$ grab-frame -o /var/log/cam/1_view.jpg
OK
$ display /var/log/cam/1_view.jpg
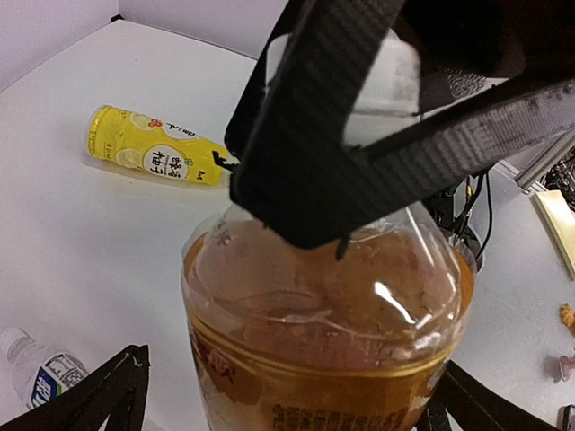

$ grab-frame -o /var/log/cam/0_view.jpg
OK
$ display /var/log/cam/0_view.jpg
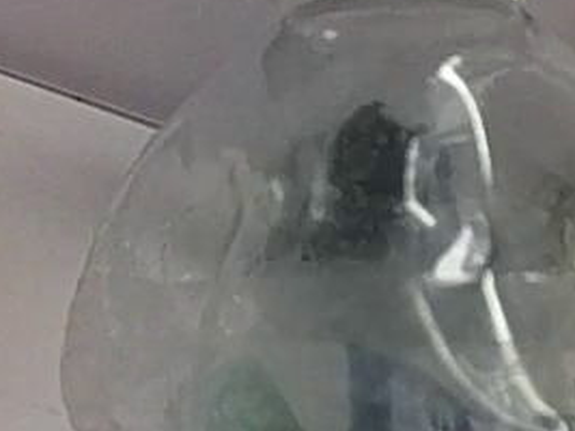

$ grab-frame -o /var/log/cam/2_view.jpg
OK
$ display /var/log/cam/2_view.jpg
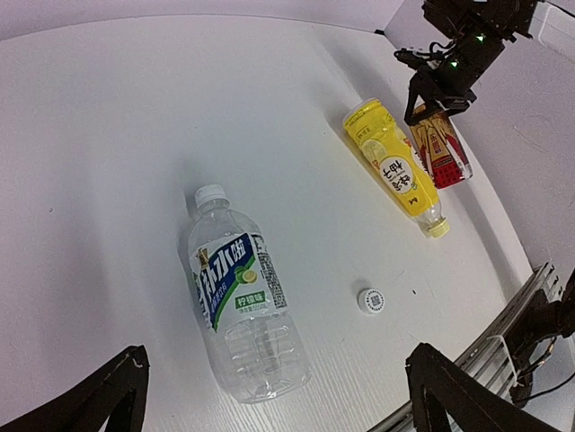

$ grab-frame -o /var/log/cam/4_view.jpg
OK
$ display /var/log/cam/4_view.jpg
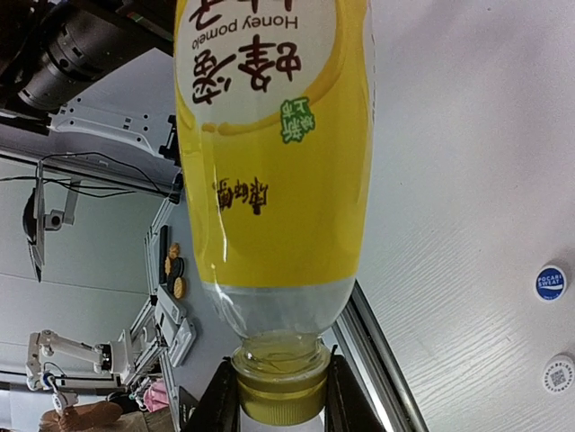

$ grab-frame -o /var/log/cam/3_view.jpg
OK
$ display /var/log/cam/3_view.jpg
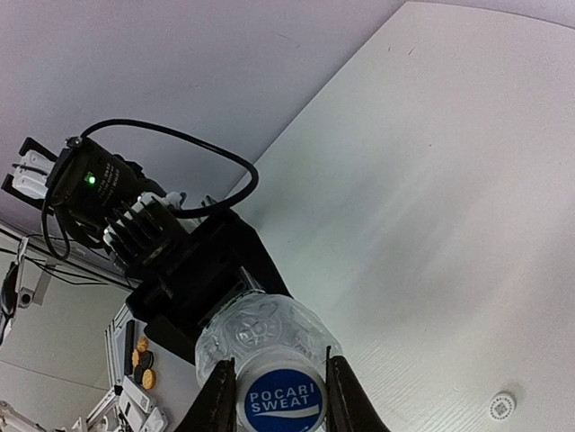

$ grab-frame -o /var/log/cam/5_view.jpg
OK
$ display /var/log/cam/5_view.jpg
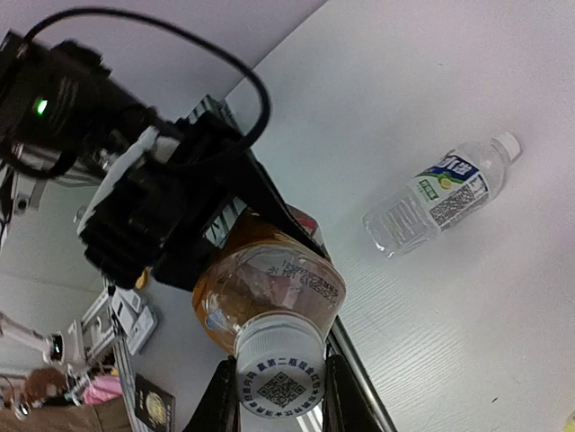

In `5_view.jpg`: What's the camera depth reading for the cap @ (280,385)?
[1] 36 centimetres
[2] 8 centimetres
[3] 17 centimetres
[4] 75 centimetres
2
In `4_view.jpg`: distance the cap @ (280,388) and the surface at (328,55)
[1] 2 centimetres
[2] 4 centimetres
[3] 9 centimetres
3
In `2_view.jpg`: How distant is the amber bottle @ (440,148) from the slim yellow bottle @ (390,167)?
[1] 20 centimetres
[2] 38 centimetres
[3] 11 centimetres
3
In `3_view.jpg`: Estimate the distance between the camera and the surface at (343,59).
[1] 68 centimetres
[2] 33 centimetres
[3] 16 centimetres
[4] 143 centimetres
1
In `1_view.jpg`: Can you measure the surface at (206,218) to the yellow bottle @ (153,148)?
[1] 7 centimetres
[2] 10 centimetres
2
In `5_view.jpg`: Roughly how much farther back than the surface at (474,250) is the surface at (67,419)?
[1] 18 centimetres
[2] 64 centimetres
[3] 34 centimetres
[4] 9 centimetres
3
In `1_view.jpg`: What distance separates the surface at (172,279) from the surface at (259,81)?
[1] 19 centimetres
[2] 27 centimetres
2
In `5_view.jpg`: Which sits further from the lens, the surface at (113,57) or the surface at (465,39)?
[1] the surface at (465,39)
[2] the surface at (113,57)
2
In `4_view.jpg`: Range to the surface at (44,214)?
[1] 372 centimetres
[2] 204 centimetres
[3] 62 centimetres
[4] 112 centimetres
3
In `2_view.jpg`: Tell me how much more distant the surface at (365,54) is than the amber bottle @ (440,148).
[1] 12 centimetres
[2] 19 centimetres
2
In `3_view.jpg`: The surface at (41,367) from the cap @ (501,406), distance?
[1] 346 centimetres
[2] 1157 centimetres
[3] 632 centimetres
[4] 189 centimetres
4
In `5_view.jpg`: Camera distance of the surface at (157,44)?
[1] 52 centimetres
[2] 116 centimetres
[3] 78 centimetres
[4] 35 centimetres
1
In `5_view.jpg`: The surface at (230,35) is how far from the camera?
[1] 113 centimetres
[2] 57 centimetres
2
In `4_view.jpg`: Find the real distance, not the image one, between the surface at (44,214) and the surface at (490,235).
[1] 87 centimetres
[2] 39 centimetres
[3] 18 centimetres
1
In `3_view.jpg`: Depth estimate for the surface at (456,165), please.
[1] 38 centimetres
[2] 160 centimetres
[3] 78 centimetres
1
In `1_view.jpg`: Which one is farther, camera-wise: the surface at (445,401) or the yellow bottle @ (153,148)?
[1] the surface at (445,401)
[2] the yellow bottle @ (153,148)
2
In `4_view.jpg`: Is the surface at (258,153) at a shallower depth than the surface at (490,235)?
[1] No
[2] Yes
2
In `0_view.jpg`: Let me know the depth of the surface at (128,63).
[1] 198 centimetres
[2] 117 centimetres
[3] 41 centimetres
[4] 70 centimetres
4
